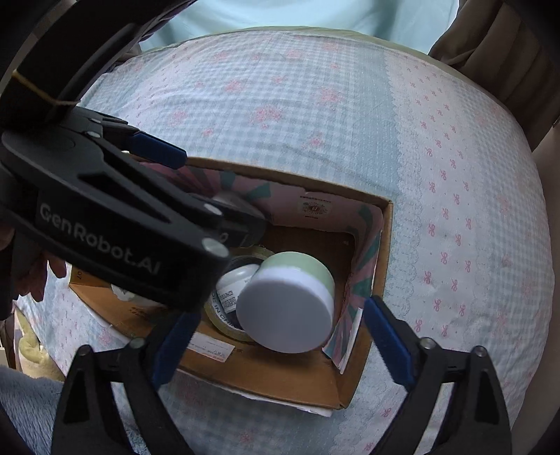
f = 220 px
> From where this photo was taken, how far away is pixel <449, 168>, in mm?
Looks like 236 millimetres.
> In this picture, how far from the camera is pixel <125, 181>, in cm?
Its depth is about 4.7 centimetres.
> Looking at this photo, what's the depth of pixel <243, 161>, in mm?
Looks like 269 millimetres.
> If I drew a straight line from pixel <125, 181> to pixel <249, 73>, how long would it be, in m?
Estimated: 0.400 metres.
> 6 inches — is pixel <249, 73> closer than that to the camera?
No.
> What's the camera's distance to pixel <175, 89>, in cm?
Maybe 33.4 centimetres.
